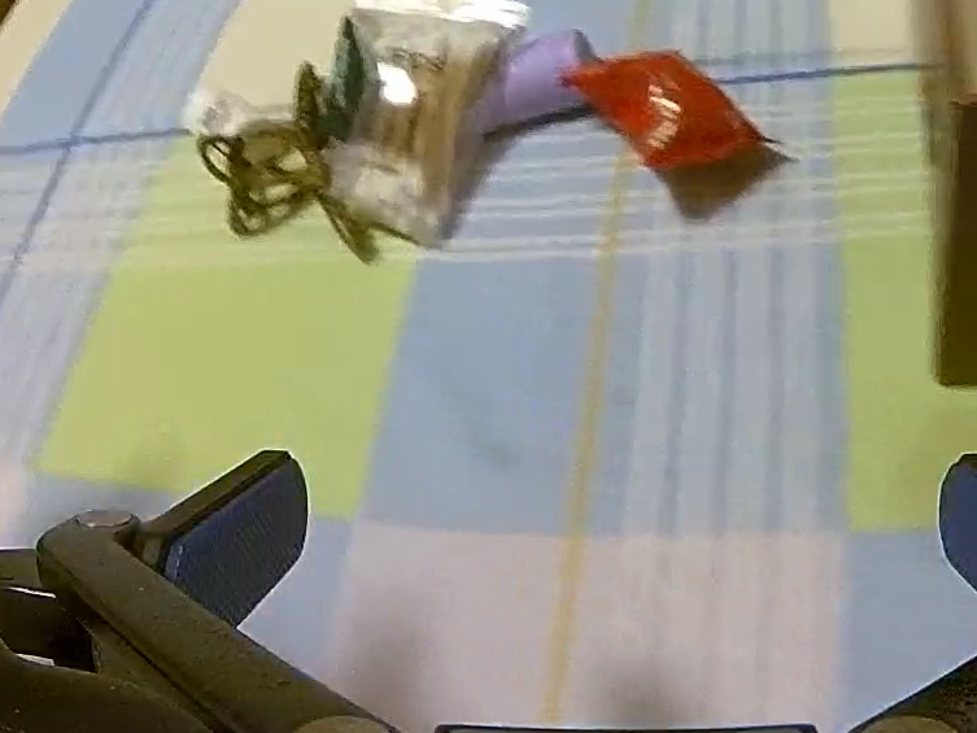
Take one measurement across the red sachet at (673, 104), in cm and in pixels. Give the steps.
Real span ~ 3.4 cm
Edges: (629, 146), (705, 75)
Apparent span = sqrt((705 - 629)**2 + (146 - 75)**2) = 104 px
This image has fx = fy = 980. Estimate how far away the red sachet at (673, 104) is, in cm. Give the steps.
Distance from the camera = focal length * real span / apparent span = 980 * 3.4 / 104 = 32.0 cm
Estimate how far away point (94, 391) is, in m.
0.32
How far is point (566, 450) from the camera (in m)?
0.27
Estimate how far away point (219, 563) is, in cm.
9.6
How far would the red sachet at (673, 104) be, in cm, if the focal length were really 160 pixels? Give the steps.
Distance from the camera = focal length * real span / apparent span = 160 * 3.4 / 104 = 5.2 cm
